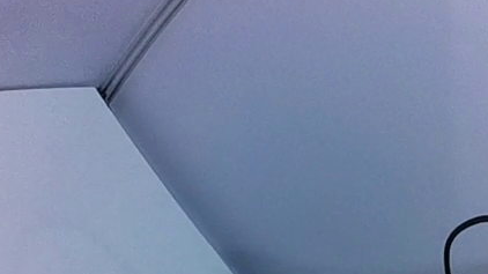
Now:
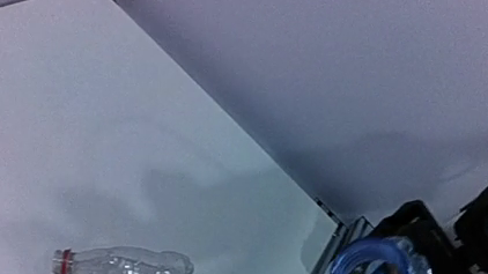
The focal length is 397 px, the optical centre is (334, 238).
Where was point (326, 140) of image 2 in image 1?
[292, 268]
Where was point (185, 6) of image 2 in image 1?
[173, 122]
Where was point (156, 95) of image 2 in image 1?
[138, 207]
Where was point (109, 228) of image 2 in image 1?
out of view
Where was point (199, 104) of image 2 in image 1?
[176, 222]
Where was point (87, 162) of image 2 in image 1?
[68, 263]
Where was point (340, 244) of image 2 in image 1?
out of view
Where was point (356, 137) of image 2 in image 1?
[321, 266]
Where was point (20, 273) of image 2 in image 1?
out of view
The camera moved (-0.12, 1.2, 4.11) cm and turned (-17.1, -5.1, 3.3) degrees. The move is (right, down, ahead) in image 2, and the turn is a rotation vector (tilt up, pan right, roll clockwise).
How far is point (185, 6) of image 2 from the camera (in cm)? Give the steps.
In image 1: (173, 122)
Lens distortion: too large to triangulate
Depth: about 67.5 cm
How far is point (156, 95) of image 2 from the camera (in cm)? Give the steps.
In image 1: (138, 207)
Lens distortion: too large to triangulate
Depth: about 59.3 cm
